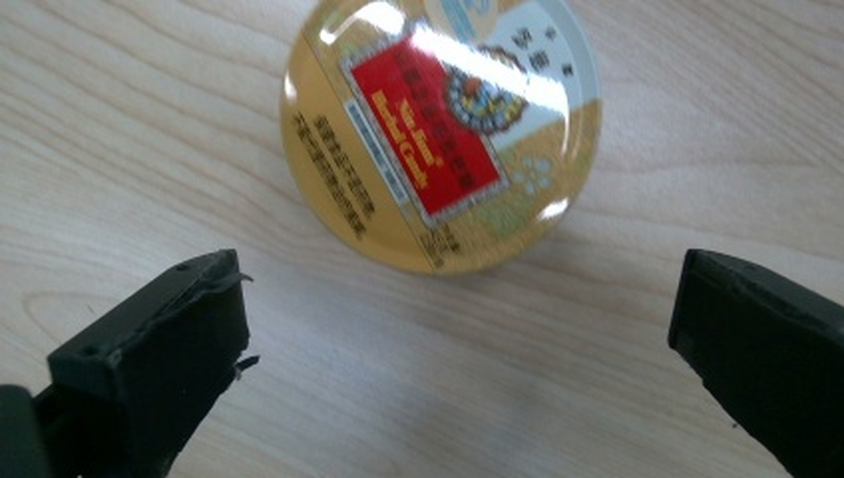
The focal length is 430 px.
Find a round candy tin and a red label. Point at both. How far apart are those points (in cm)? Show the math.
Round candy tin: at (440, 100), depth ≈ 9.2 cm
Red label: at (440, 152), depth ≈ 9.4 cm
Offset across the image ≈ 1.1 cm
Depth offset = 9.4 - 9.2 = 0.2 cm
Total distance = √(offset across the image² + depth offset²) = √(1.1² + 0.2²) = 1.1 cm
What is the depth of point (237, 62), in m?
0.114
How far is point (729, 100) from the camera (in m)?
0.113
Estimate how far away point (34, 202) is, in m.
0.123
